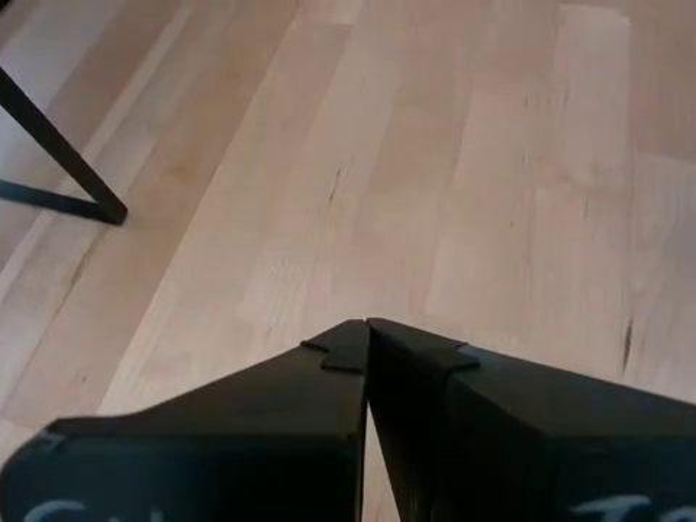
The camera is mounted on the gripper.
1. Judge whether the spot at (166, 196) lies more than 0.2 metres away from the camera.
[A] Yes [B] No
A
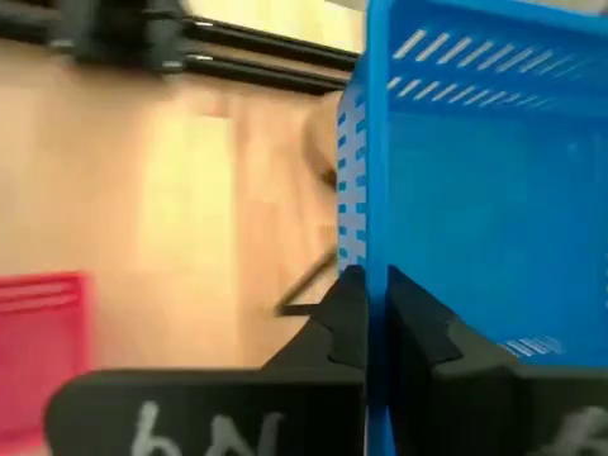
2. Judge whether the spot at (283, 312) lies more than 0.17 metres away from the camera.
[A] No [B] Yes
B
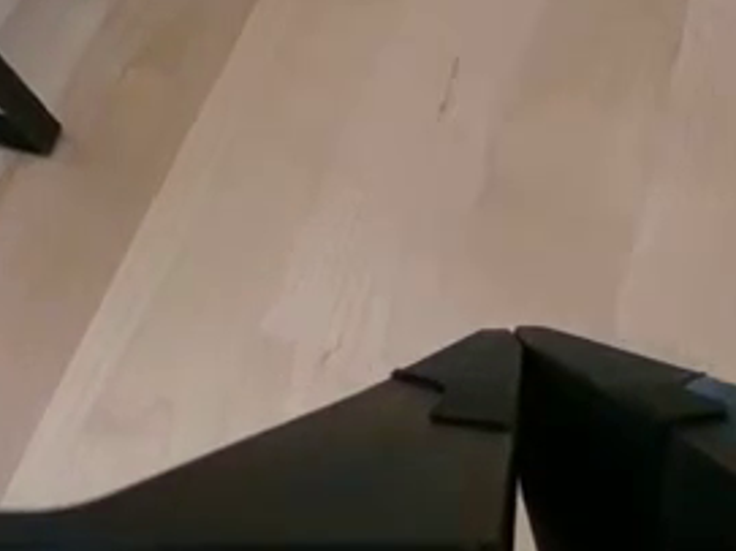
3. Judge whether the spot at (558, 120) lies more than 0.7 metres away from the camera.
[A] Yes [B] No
B
